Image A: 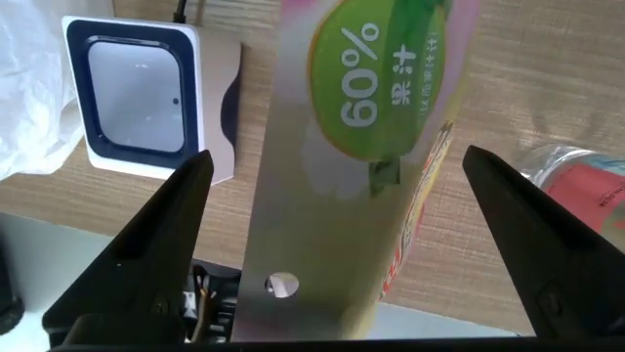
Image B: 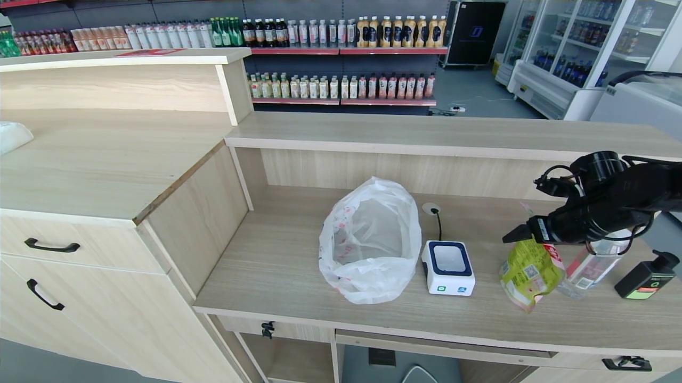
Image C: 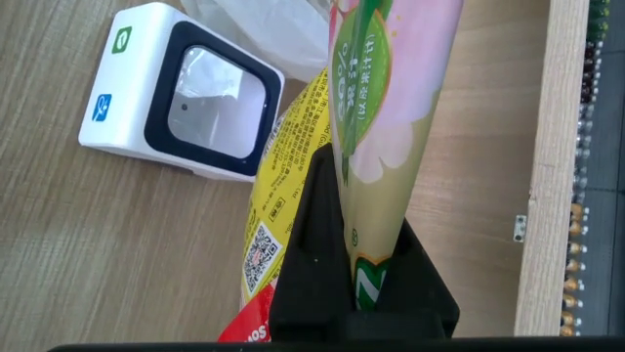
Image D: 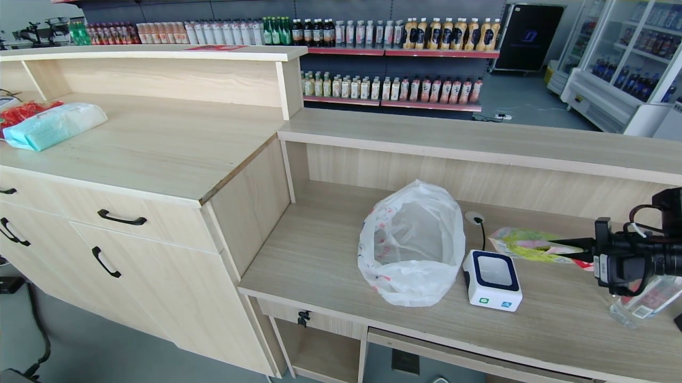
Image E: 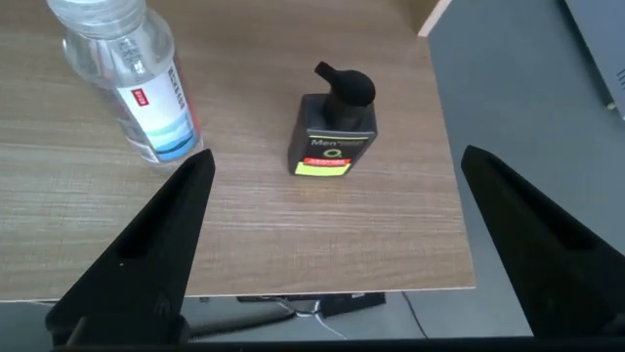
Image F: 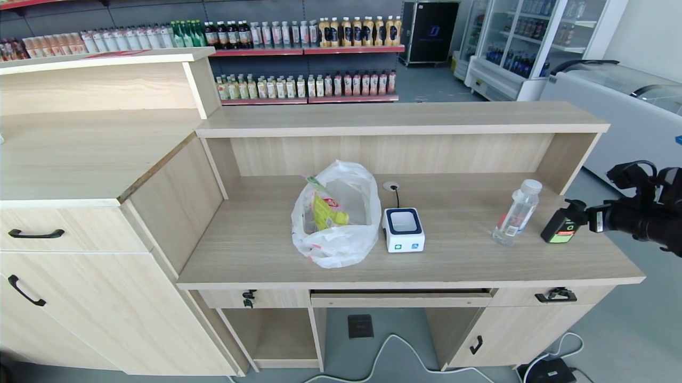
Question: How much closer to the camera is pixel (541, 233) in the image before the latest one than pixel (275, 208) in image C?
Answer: 49 millimeters

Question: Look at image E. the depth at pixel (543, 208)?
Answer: 85 millimeters

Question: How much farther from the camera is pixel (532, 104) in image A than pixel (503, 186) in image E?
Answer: 125 millimeters

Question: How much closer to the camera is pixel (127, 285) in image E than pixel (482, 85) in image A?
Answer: 155 millimeters

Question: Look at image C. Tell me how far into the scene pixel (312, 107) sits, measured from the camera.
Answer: 132 millimeters

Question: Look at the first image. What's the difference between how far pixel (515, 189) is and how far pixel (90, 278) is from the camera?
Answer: 25 millimeters

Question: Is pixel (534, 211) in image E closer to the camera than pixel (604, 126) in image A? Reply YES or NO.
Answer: YES

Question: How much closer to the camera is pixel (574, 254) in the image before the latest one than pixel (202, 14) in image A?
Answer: 166 millimeters

